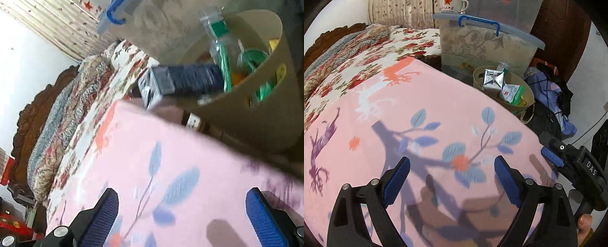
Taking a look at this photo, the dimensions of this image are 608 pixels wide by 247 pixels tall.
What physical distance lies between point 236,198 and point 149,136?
0.16m

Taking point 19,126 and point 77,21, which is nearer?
point 77,21

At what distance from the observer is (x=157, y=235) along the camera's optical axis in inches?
6.25

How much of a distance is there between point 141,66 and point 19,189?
2.19 meters

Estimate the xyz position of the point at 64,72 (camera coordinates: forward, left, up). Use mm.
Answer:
(2362, 1131, 660)

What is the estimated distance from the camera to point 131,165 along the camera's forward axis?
0.896ft

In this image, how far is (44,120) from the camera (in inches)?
85.89

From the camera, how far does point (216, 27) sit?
1.006 ft

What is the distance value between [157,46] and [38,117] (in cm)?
215.4

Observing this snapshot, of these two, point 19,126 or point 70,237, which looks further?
point 19,126

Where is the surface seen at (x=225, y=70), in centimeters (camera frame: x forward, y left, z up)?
(22.1, -8.5, 6.5)

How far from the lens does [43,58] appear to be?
224.3cm

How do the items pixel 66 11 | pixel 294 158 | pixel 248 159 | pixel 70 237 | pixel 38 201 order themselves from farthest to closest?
1. pixel 66 11
2. pixel 38 201
3. pixel 294 158
4. pixel 248 159
5. pixel 70 237

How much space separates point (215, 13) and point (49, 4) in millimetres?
1908

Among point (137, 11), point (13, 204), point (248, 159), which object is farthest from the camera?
point (13, 204)

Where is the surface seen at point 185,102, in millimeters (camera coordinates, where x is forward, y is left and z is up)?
(256, -42, 27)

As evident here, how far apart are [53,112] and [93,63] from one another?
2.929 feet

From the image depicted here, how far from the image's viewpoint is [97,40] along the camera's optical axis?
1777mm

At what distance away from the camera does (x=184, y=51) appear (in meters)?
0.48

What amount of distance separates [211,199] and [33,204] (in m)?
2.46

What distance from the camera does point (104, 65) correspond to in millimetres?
1528

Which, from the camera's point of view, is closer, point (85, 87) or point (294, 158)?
point (294, 158)

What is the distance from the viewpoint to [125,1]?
361 millimetres
